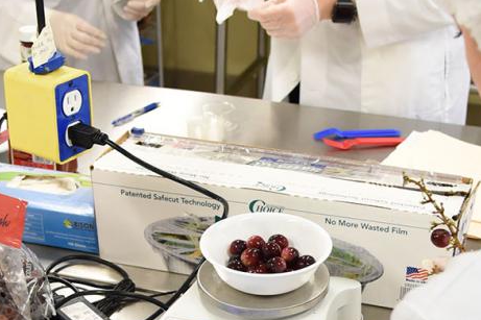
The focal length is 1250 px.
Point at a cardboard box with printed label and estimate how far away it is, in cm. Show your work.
Position in the image: (277, 185)
Endpoints: (95, 191), (464, 228)
Size in pixels = √((464 - 95)² + (228 - 191)²) = 371 px
True size ≈ 48.7 cm
Distance from the camera = focal length · true size / size in pixels = 1250 · 48.7 / 371 = 164.1 cm
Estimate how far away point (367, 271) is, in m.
1.604
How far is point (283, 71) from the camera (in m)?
2.410
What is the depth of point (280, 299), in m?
1.509
